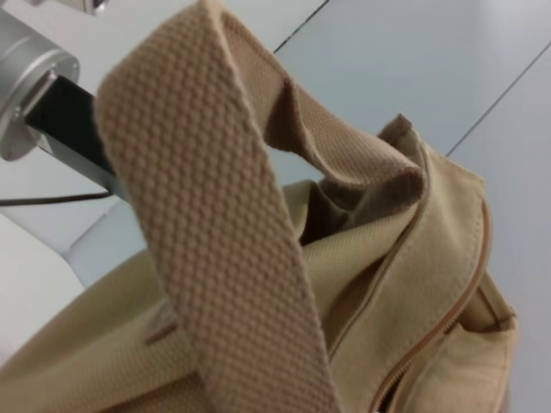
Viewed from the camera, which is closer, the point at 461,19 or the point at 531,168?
the point at 531,168

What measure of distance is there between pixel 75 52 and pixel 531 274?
604 millimetres

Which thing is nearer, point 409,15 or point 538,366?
point 538,366

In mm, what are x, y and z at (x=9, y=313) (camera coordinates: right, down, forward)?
(-338, 132, 655)

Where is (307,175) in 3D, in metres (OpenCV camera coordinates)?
(0.036, -0.045, 0.713)

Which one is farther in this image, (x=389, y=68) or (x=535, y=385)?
(x=389, y=68)

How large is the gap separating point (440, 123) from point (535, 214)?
174mm

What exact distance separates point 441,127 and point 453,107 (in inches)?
1.35

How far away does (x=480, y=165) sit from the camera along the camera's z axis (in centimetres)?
62.5

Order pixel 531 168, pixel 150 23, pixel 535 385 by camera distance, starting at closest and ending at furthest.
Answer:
pixel 535 385, pixel 531 168, pixel 150 23

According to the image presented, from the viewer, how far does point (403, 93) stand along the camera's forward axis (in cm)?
73.1

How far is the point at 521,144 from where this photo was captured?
0.619m

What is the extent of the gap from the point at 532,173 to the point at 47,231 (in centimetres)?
68.4

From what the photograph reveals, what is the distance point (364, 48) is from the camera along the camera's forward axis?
81.3 centimetres

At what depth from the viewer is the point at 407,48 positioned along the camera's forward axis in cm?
77.6

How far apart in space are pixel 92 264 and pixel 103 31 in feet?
1.115

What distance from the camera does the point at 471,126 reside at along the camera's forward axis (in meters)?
0.658

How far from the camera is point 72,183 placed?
80.9 centimetres

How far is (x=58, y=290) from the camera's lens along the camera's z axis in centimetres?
76.1

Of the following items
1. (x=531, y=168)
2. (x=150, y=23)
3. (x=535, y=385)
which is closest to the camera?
(x=535, y=385)

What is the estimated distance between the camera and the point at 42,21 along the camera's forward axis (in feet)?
2.115

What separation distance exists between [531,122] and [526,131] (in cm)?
1.4

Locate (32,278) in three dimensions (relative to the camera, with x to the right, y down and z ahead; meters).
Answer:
(-0.348, 0.099, 0.735)
